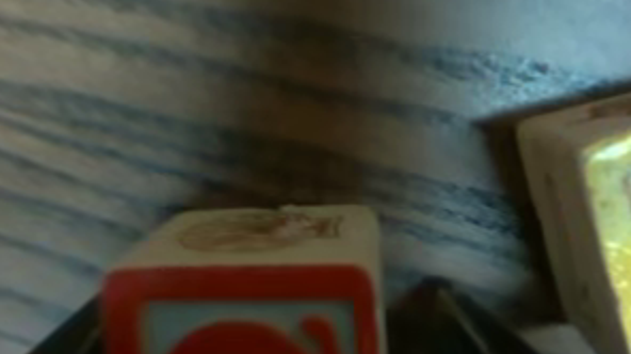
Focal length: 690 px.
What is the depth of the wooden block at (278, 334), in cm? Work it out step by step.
Actual size: about 2.9 cm
Edge pixels: (105, 334), (382, 334)
Size in the image = 382 - 105 = 277 px
Distance = focal length * actual size / size in the image = 690 * 2.9 / 277 = 7.2 cm
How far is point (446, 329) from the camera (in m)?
0.089
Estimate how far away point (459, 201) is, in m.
0.097
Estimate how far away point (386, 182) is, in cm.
9.9
